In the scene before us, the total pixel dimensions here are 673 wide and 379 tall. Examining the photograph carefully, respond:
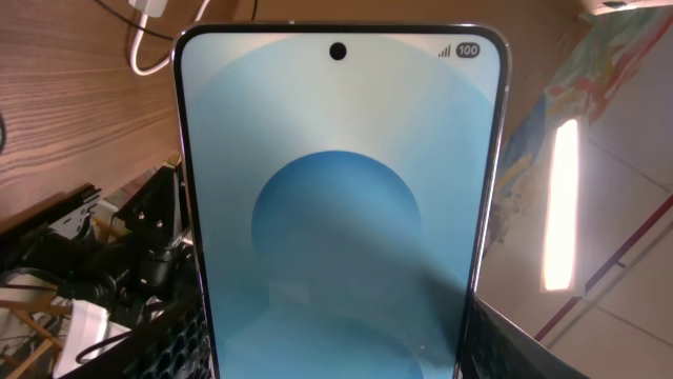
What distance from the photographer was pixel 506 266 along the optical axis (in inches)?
117.55

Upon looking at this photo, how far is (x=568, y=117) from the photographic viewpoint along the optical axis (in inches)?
117.08

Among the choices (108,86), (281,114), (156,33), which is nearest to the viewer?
(281,114)

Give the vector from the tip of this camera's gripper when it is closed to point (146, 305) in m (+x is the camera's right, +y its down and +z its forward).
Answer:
(-0.263, 0.126, 0.374)

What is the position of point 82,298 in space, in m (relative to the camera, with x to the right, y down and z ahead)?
(-0.343, 0.145, 0.454)

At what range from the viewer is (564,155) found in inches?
109.62

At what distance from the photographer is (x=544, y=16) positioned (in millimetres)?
827

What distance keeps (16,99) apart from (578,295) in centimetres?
352.4

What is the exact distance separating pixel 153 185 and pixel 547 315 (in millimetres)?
3376

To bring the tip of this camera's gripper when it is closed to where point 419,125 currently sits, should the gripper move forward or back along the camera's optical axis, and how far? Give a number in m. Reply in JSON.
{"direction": "back", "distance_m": 0.020}

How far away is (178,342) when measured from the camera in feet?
0.246

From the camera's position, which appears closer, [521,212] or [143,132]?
[143,132]

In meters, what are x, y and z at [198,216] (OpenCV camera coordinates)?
(-0.034, 0.006, 0.083)

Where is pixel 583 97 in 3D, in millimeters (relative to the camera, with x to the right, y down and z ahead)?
(2104, -797, 2886)

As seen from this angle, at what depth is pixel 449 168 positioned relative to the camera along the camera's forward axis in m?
0.078

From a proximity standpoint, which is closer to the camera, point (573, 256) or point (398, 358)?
point (398, 358)

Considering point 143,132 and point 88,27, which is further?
point 143,132

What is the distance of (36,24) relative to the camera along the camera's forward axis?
33.9 centimetres

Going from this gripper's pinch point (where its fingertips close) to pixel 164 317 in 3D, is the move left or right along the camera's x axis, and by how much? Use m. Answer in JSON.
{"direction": "left", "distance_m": 0.038}

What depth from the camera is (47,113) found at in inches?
16.18

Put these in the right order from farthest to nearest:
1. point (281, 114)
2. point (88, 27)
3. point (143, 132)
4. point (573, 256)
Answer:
point (573, 256), point (143, 132), point (88, 27), point (281, 114)

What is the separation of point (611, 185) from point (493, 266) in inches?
44.27

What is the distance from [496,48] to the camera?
0.070 metres

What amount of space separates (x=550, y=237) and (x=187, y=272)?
304.3 cm

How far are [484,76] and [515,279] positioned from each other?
3357 millimetres

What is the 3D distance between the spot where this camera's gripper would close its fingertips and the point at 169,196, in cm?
32.7

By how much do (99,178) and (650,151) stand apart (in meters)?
3.322
